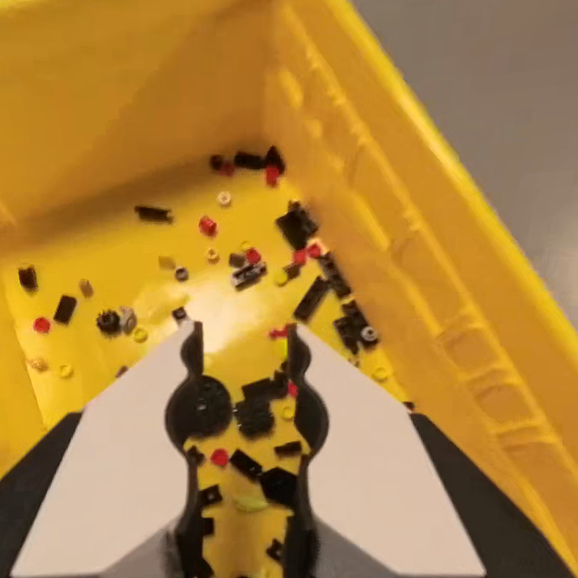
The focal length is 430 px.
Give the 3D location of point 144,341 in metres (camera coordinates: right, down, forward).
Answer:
(-0.081, 0.031, 0.228)

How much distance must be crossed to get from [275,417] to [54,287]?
14.7 centimetres

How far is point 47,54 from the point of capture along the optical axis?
0.205 meters

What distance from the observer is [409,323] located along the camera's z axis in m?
0.208

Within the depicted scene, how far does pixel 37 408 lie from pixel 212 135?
0.189 m

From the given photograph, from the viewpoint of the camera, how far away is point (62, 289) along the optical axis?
239 millimetres

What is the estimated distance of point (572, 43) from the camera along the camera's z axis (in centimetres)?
35.8

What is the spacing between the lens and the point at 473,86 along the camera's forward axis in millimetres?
335

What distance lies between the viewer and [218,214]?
270 mm

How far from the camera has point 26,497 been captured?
2.56 inches

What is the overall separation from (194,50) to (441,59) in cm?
18.8

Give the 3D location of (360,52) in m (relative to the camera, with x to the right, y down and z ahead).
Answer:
(0.026, -0.088, 0.193)

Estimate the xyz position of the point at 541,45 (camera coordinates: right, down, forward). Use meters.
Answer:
(0.172, -0.160, 0.355)

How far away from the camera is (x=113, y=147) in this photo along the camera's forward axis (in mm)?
254

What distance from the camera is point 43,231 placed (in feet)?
0.836

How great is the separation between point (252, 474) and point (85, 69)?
0.686ft
